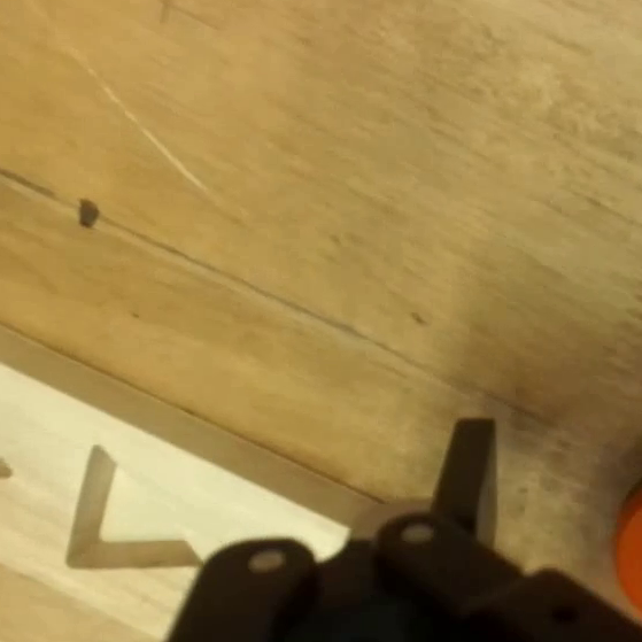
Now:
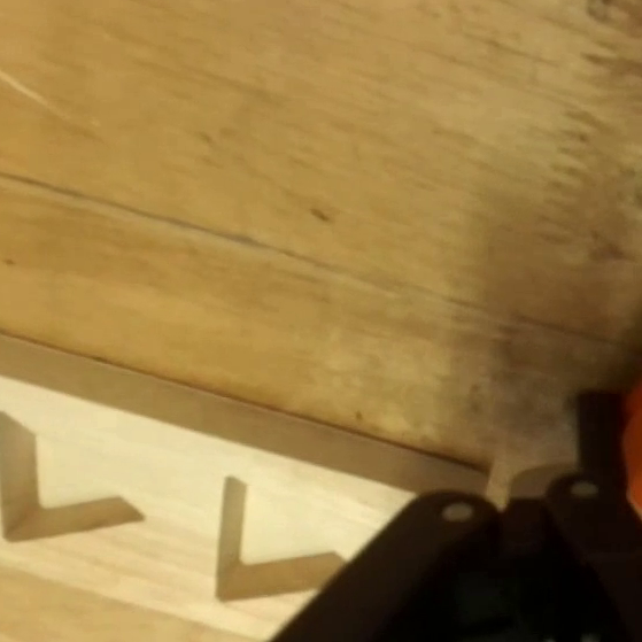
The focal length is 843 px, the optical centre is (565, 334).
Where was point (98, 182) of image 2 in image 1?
[232, 260]
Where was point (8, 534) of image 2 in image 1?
[70, 559]
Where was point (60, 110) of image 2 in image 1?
[216, 198]
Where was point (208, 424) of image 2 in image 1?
[279, 486]
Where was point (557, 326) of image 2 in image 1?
[606, 447]
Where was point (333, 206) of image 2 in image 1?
[431, 312]
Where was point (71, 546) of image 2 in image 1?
[124, 579]
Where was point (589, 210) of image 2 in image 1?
out of view
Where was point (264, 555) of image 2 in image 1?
hidden
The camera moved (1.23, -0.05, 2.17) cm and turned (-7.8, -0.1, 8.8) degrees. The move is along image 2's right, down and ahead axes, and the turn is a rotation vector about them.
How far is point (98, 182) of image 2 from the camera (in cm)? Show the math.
Match in image 1: (232, 260)
Lens distortion: small
Without the rotation = (232, 260) rotated by (7.8, 0.1, -8.8) degrees = (212, 196)
Shift in x = 212 - 98 = 114 px
Pixels from centre = 212 - 565 = -353 px
Depth = (focal length * move right - pixels from centre * move ahead) / shift = (843 * 1.23 - (-353) * 2.17) / 114 = (1036.89 - (-766.01)) / 114 = 1802.9 / 114 = 15.8 cm
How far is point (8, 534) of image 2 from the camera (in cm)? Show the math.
Match in image 1: (70, 559)
Lens distortion: small
Without the rotation = (70, 559) rotated by (7.8, 0.1, -8.8) degrees = (118, 510)
Shift in x = 118 - 8 = 110 px
Pixels from centre = 118 - 565 = -447 px
Depth = (focal length * move right - pixels from centre * move ahead) / shift = (843 * 1.23 - (-447) * 2.17) / 110 = (1036.89 - (-969.99)) / 110 = 2006.88 / 110 = 18.2 cm
